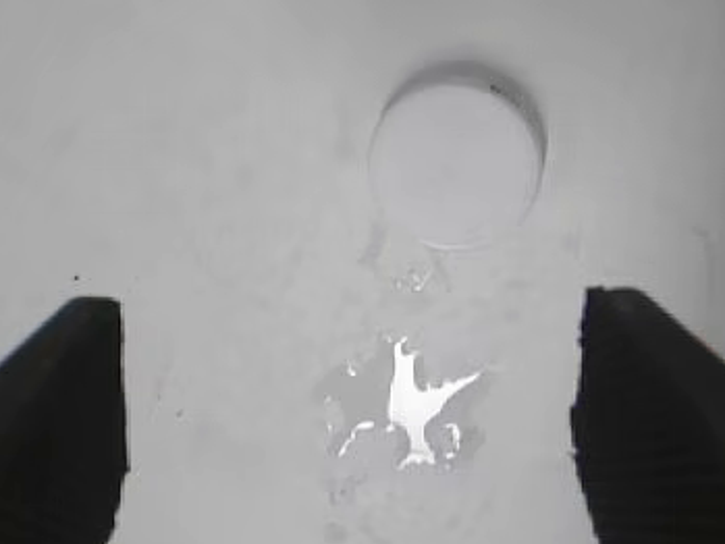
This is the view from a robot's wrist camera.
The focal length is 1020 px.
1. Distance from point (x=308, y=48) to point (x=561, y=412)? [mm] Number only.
106
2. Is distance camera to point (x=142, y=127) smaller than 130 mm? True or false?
false
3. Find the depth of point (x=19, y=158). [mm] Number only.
259
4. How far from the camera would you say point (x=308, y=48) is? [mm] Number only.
234
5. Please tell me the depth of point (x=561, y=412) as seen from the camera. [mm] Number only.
251
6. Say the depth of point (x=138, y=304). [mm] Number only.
265
